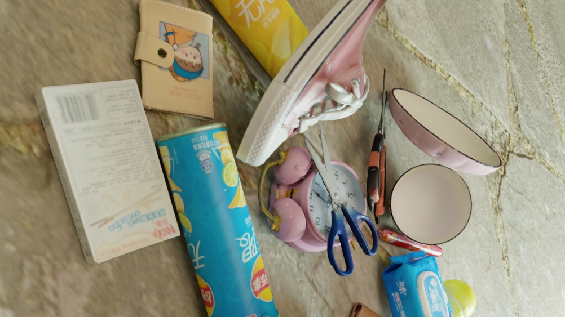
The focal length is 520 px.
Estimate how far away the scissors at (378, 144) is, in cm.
70.3
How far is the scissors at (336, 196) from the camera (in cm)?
59.3
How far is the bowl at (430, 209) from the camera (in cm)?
75.4
